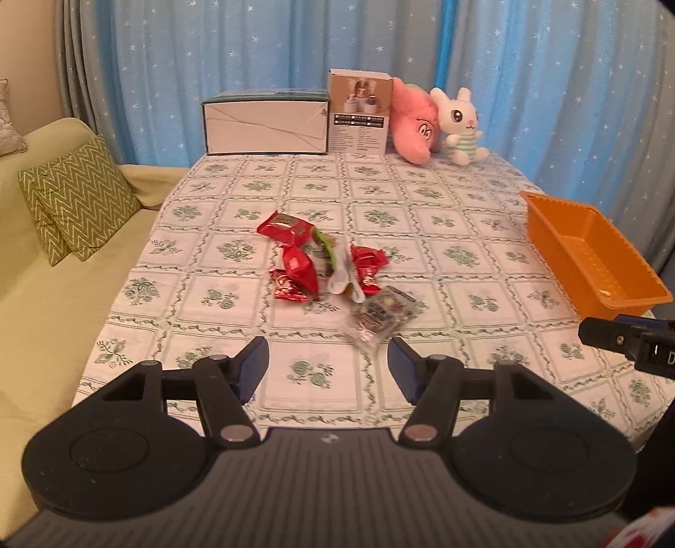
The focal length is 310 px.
Give the depth of the spot at <539, 326> relative to the camera. A rough figure will do.
~12 in
Judge whether the spot at <490, 310> lies more than 21 in away from the camera. Yes or no?
no
Of the spot at <163, 131> and the spot at <95, 416>, which has the smaller depth?
the spot at <95, 416>
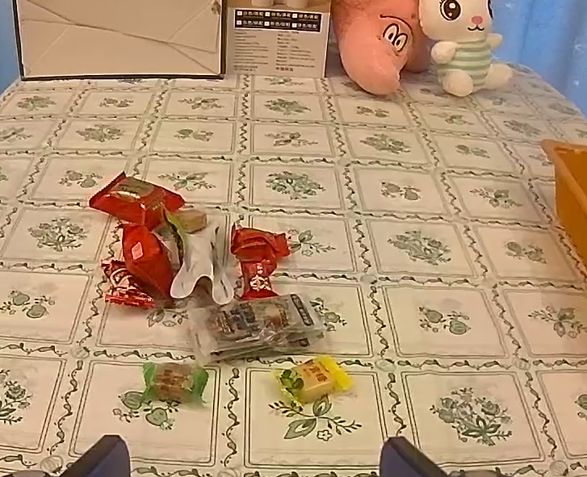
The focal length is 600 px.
Give the depth of the spot at <122, 304> relative to the camera. A rough figure will do.
~16 in
Judge whether the spot at <209, 100> lies more than 40 in away from the camera. Yes or no?
no
Of the spot at <116, 426> and the spot at <432, 299>, which has the smaller depth?
the spot at <116, 426>
